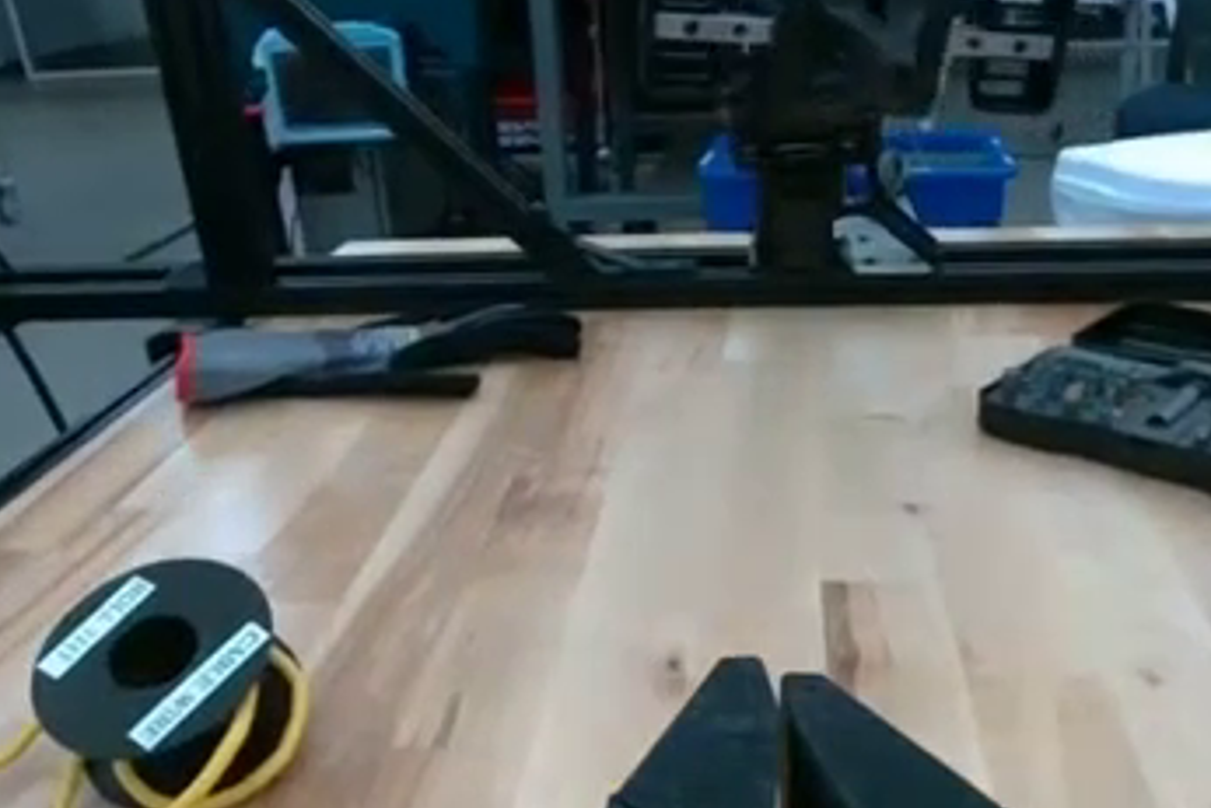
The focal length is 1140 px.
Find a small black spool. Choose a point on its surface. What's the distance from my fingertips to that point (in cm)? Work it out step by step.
Where the fingertips would meet: at (780, 714), depth ≈ 10.9 cm
Small black spool: at (155, 659), depth ≈ 32.4 cm
Ahead = object depth - fingertip depth = 32.4 - 10.9 = 21.5 cm
Right of the fingertips ≈ -15.9 cm
Down from the fingertips ≈ 2.1 cm
Straight-line distance = √(ahead² + right² + down²) = √(21.5² + (-15.9)² + 2.1²) = 26.8 cm
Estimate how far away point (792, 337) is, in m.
0.652
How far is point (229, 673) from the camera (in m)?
0.315
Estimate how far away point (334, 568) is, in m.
0.445
